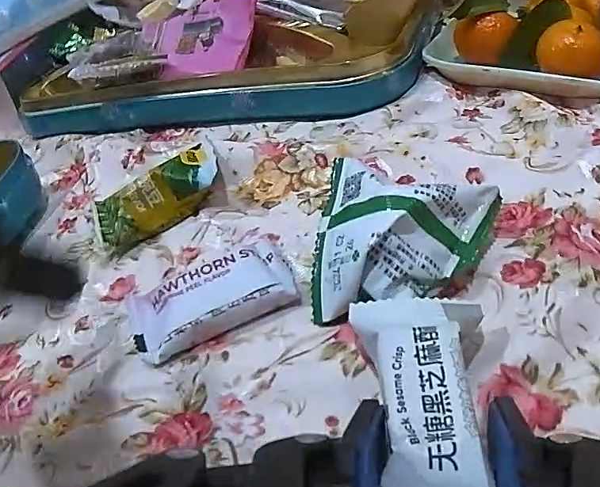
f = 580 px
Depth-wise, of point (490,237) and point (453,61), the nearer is point (490,237).
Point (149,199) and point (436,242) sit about 5.6 inches from each other.
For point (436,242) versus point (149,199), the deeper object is point (149,199).
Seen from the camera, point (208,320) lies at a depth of 8.2 inches.
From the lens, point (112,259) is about 10.6 inches away.
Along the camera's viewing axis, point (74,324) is 9.4 inches out.
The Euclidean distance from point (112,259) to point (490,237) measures 6.7 inches.
